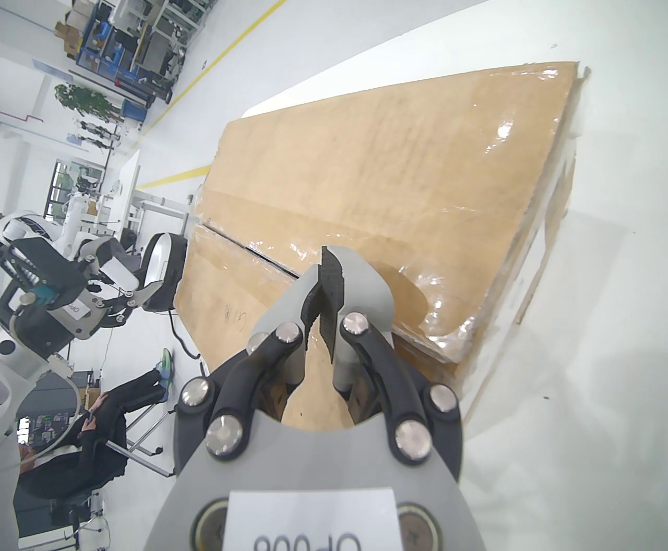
Q: distance from camera to the spot at pixel (310,290) (m)? Number only.
A: 0.107
Q: Find the depth of the spot at pixel (99,153). I need it in m. Number only.
A: 4.327
Q: Tell me how far into the scene the spot at pixel (94,347) sits, measured from the camera. I need it in m. Number only.
A: 3.638
Q: Please compare the spot at pixel (585,428) and the spot at pixel (66,315) and say which is nearer to the camera.
A: spot at pixel (585,428)
Q: How much distance separates the camera from the spot at pixel (593,306) (m)? Number only.
A: 0.205
